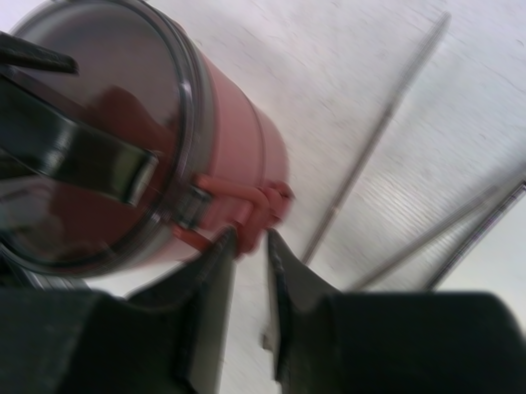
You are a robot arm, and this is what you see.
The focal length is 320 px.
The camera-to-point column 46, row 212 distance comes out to 16 cm.
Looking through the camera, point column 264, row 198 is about 15 cm away.
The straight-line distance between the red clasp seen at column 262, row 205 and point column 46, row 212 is 11 cm.
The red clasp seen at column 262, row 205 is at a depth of 15 cm.
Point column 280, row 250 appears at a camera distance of 12 cm.
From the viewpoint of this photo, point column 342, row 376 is 4 cm away.
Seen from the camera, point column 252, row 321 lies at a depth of 28 cm.
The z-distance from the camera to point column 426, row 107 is 24 cm.
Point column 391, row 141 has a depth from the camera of 25 cm.
